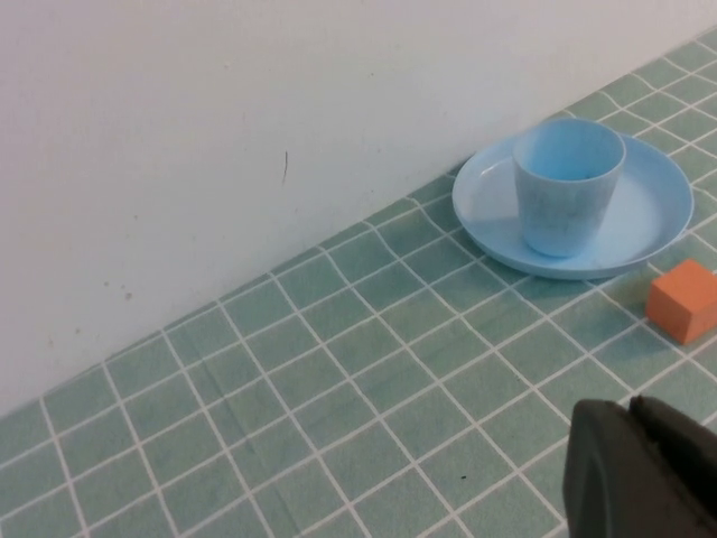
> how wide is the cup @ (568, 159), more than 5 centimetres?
yes
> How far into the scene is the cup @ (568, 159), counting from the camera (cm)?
54.3
